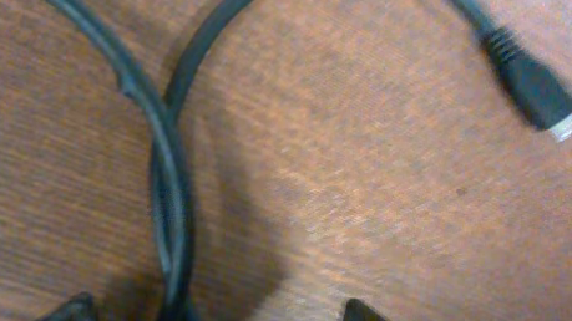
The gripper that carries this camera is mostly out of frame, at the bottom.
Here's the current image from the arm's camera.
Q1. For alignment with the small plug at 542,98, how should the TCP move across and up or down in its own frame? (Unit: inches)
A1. Move 4.5 inches right and 1.3 inches up.

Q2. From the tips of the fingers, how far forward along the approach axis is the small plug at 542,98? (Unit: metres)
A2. Still 0.072 metres.

